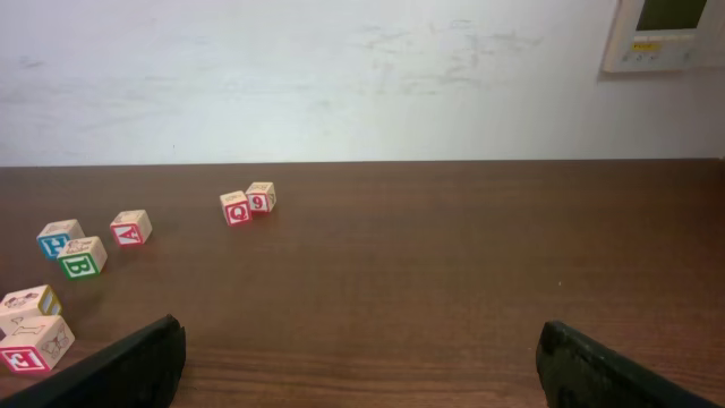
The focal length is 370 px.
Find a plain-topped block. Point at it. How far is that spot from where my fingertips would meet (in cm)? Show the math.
Where the fingertips would meet: pixel (358, 338), depth: about 9.5 cm
Plain-topped block: pixel (131, 228), depth: about 42.1 cm
Forward = object depth - fingertip depth = 42.1 - 9.5 = 32.6 cm
Right of the fingertips: about -26.2 cm
Down from the fingertips: about -0.6 cm
Total distance = sqrt(forward^2 + right^2 + down^2) = sqrt(32.6^2 + (-26.2)^2 + (-0.6)^2) = 41.8 cm
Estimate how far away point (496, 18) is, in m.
0.513
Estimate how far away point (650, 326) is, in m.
0.305
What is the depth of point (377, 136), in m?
0.609
